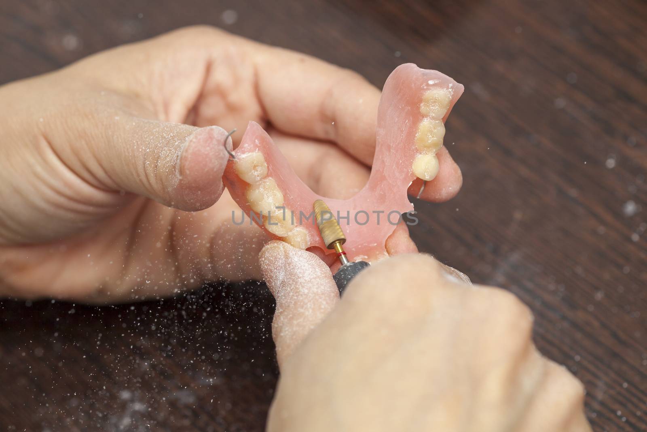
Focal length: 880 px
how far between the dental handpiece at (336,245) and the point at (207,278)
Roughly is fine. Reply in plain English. Estimated: 4 centimetres.
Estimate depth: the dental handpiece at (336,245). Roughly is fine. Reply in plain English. The depth is 24 centimetres.
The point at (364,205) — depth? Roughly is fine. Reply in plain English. The camera is 26 centimetres from the point at (364,205).
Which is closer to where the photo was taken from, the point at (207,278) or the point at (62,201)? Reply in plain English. Looks like the point at (207,278).
